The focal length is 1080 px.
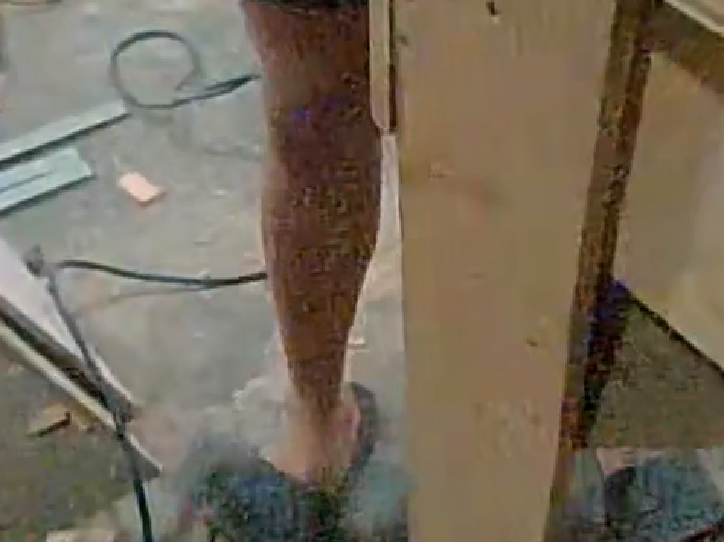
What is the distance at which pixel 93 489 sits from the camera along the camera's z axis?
3.586 ft

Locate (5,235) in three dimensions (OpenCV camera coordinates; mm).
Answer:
(-448, -45, 1351)

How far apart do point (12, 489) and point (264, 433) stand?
0.892 ft

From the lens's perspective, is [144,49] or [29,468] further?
[144,49]

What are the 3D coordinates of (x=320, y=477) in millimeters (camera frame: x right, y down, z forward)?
(-40, 199, 1031)

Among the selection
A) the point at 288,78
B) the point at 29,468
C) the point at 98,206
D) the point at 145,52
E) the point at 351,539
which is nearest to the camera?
the point at 288,78

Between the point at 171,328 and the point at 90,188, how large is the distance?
0.291 meters

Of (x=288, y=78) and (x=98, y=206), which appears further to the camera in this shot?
(x=98, y=206)

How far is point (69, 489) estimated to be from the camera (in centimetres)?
109.8

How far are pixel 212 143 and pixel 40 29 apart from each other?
15.93 inches

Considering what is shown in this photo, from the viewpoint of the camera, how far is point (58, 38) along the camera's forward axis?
5.461 ft

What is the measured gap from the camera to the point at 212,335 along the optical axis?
1238 millimetres

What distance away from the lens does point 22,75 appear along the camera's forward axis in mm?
1591

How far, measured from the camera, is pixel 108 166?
1438 millimetres

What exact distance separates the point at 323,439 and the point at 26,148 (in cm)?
60.9

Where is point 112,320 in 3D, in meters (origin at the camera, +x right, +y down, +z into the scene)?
(-0.288, 0.057, 1.234)

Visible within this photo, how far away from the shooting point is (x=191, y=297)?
50.31 inches

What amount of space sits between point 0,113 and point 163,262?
0.342m

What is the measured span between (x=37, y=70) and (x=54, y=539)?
2.622 feet

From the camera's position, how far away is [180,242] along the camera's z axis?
1.439 metres

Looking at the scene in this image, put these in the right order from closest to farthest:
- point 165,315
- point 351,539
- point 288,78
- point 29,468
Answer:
point 288,78 → point 351,539 → point 29,468 → point 165,315

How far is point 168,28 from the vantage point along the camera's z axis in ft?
5.688

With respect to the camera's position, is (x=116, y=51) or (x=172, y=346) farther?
(x=116, y=51)
